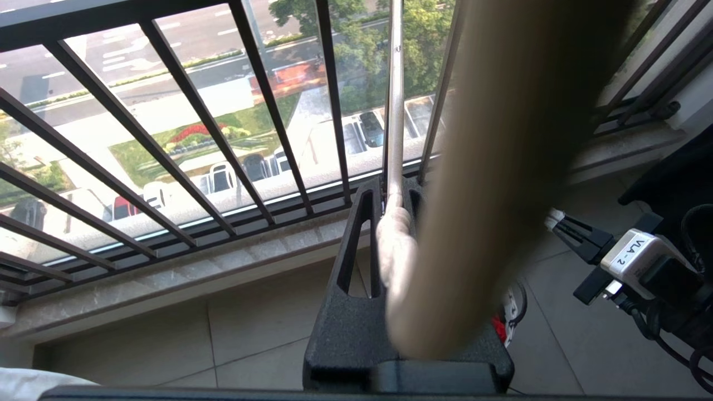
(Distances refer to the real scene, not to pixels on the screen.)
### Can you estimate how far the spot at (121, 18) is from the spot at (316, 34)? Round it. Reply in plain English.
Somewhere around 25 cm.

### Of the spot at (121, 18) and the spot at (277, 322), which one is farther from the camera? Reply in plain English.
Looks like the spot at (277, 322).

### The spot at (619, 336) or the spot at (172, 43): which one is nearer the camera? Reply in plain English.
The spot at (172, 43), by the look of it.

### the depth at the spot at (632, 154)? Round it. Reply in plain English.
I'd say 117 cm.

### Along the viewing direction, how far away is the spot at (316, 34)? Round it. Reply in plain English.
The depth is 54 cm.

